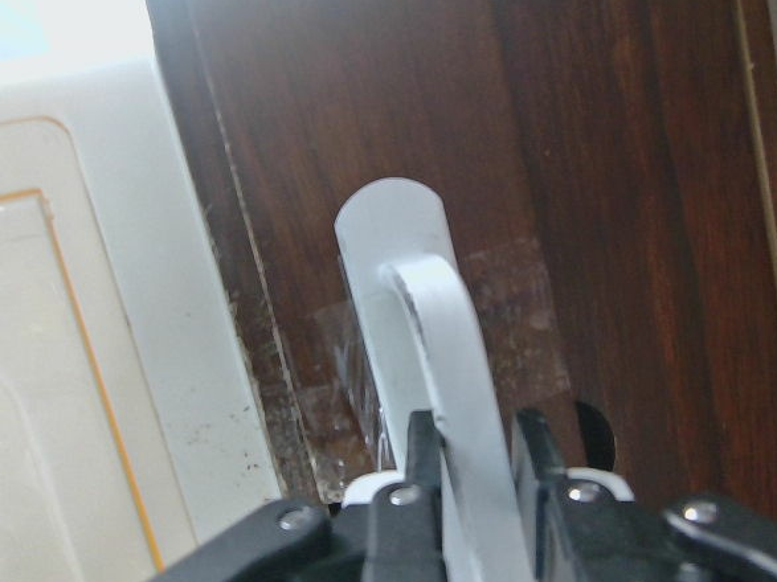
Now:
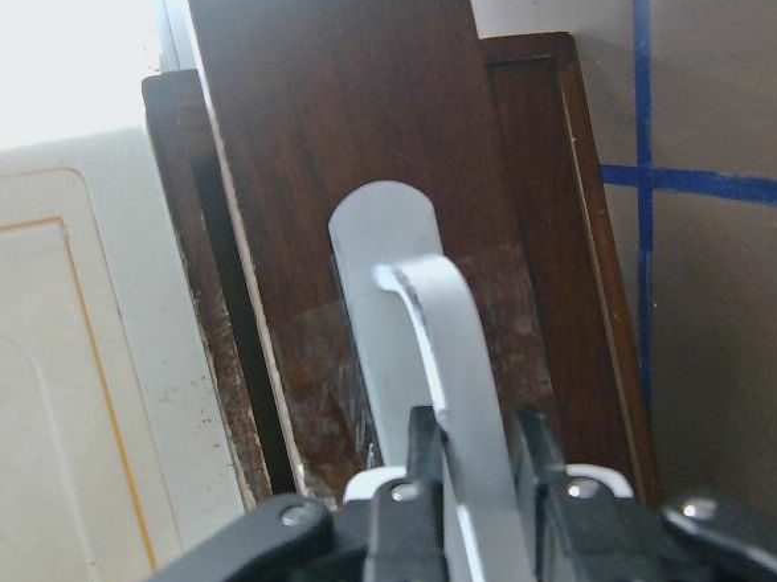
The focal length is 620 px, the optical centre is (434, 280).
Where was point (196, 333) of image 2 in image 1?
[235, 350]
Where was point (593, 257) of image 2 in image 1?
[771, 231]
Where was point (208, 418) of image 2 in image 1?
[254, 463]
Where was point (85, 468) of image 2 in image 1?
[91, 535]
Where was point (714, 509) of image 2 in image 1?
on the gripper
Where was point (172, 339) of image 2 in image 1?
[202, 358]
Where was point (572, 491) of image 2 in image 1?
on the gripper
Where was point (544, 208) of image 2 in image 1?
[708, 164]
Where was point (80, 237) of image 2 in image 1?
[67, 218]
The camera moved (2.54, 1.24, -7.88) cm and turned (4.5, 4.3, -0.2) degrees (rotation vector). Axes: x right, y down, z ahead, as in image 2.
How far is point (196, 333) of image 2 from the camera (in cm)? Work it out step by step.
In image 1: (235, 350)
Lens distortion: small
With the camera's turn undone = (235, 350) rotated by (-4.5, -4.3, 0.2) degrees = (179, 402)
Disparity in y = 402 - 333 = 69 px
Pixels from centre = 402 - 280 = 122 px
Depth = (focal length * move down - pixels from centre * move ahead) / disparity = (620 * 1.24 - 122 * (-7.88)) / 69 = (768.8 - (-961.36)) / 69 = 1730.16 / 69 = 25.1 cm
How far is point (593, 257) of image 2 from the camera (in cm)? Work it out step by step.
In image 1: (771, 231)
Lens distortion: small
With the camera's turn undone = (771, 231) rotated by (-4.5, -4.3, 0.2) degrees = (712, 282)
Disparity in x = 712 - 593 = 119 px
Pixels from centre = 712 - 434 = 278 px
Depth = (focal length * move right - pixels from centre * move ahead) / disparity = (620 * 2.54 - 278 * (-7.88)) / 119 = (1574.8 - (-2190.64)) / 119 = 3765.44 / 119 = 31.6 cm
